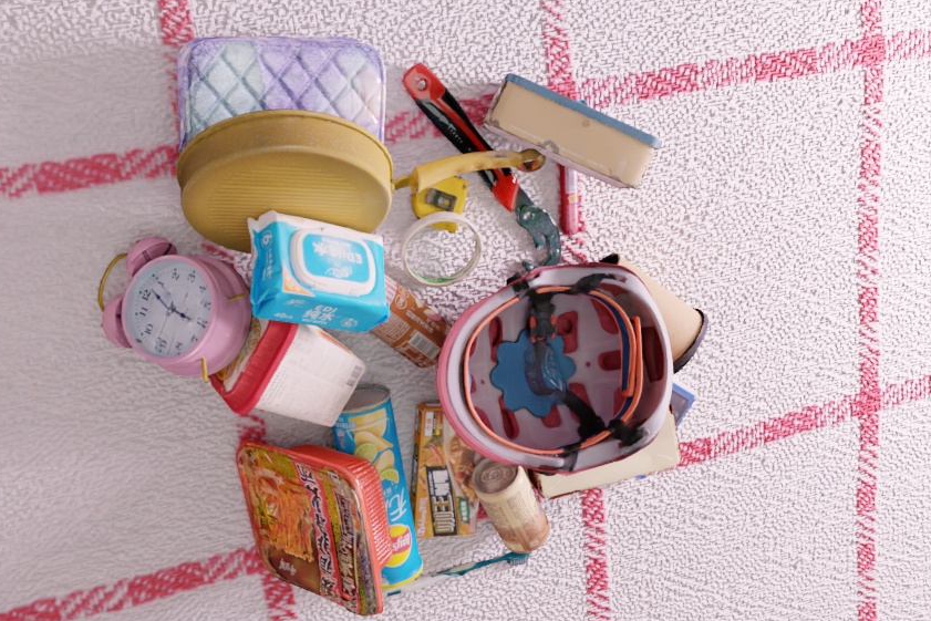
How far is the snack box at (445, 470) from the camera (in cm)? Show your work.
Edges: (437, 402), (431, 537)
Actual size parallel to the image plane ≈ 15.1 cm
Size in pixels = √((437 − 431)² + (537 − 402)²) = 135 px
Focal length ≈ 1020 px
Depth = focal length × actual size / size in pixels = 1020 × 15.1 / 135 = 114.1 cm
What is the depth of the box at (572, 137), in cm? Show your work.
Edges: (493, 96), (645, 168)
Actual size parallel to the image plane ≈ 16.9 cm
Size in pixels = √((645 − 493)² + (168 − 96)²) = 168 px
Depth = focal length × actual size / size in pixels = 1020 × 16.9 / 168 = 102.6 cm
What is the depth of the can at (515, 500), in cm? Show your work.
Edges: (486, 459), (532, 551)
Actual size parallel to the image plane ≈ 11.4 cm
Size in pixels = √((532 − 486)² + (551 − 459)²) = 103 px
Depth = focal length × actual size / size in pixels = 1020 × 11.4 / 103 = 112.9 cm
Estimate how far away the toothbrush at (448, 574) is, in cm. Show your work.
Edges: (388, 591), (530, 555)
Actual size parallel to the image plane ≈ 16.8 cm
Size in pixels = √((530 − 388)² + (591 − 555)²) = 146 px
Depth = focal length × actual size / size in pixels = 1020 × 16.8 / 146 = 117.4 cm
